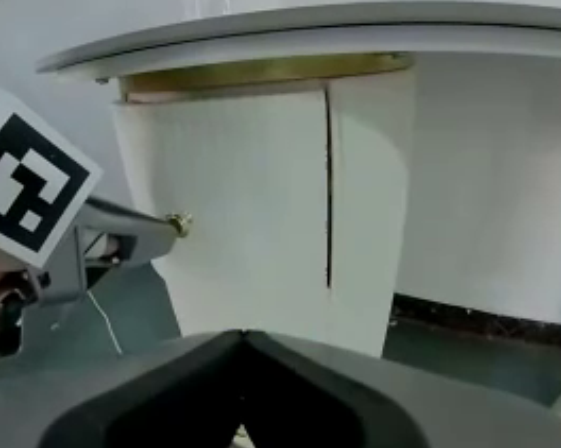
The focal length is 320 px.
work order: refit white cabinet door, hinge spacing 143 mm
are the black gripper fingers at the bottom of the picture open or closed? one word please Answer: closed
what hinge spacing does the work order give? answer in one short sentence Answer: the work order gives a hinge spacing of 143 mm.
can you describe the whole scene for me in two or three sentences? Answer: a white cabinet-like piece with gold-coloured trim stands under a curved top, with a dark vertical gap down its front. on the left, a grey mechanical arm with a black and white square marker reaches to a small knob, and black gripper fingers poke in from the bottom. there's a pale wall behind and a dark greenish floor.
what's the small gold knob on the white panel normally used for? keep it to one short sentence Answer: it's normally used as a handle for pulling a door or drawer open.
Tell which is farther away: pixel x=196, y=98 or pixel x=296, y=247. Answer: Pixel x=296, y=247 lies farther out.
